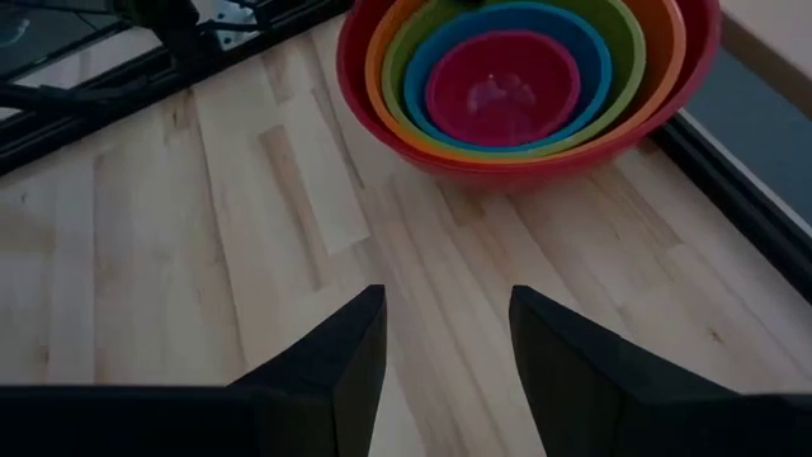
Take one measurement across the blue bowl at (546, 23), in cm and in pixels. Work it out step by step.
Real size ≈ 15.3 cm
Edge pixels: (405, 77), (612, 77)
Size in the image = 612 - 405 = 207 px
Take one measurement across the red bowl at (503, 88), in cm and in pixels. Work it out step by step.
Real size ≈ 11.7 cm
Edge pixels: (426, 88), (579, 88)
Size in the image = 579 - 426 = 153 px
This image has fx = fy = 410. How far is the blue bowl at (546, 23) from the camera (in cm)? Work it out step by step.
Distance = focal length · real size / size in the image = 410 · 15.3 / 207 = 30.3 cm
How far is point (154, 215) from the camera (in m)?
0.42
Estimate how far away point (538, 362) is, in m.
0.09
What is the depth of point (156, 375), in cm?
34.4
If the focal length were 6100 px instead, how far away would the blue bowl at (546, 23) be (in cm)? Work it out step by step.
Distance = focal length · real size / size in the image = 6100 · 15.3 / 207 = 450.9 cm
